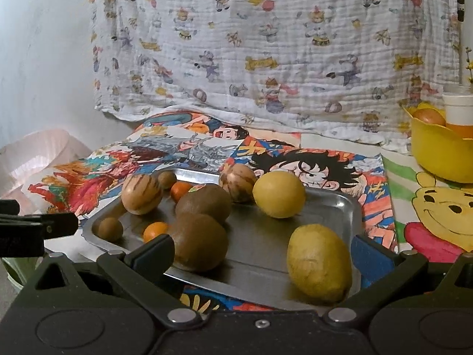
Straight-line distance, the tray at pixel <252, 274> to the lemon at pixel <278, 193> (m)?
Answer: 0.10 m.
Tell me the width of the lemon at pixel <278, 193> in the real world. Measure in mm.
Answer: 62 mm.
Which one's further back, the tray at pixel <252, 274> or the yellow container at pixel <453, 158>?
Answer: The yellow container.
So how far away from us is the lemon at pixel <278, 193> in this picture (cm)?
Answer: 31 cm.
